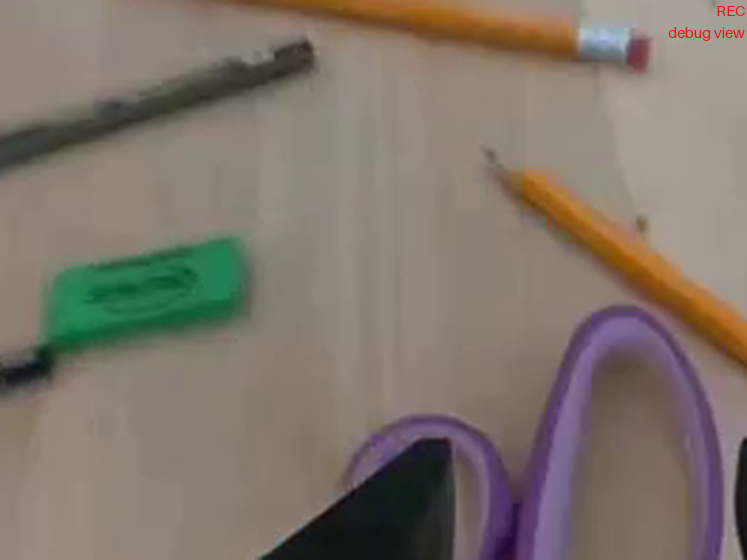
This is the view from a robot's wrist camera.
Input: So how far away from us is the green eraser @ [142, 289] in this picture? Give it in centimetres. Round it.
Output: ~22 centimeters.
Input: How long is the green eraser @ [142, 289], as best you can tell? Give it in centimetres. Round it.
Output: ~5 centimeters.
